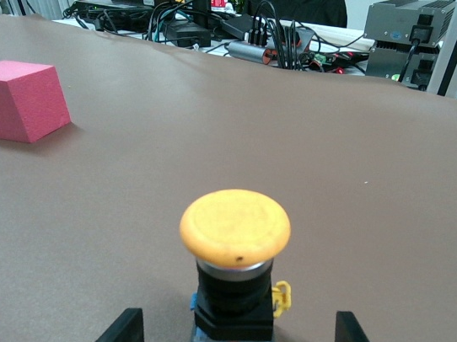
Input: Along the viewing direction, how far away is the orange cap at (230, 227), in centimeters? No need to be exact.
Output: 11 cm.
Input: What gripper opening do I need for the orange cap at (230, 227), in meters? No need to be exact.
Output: 0.04 m.
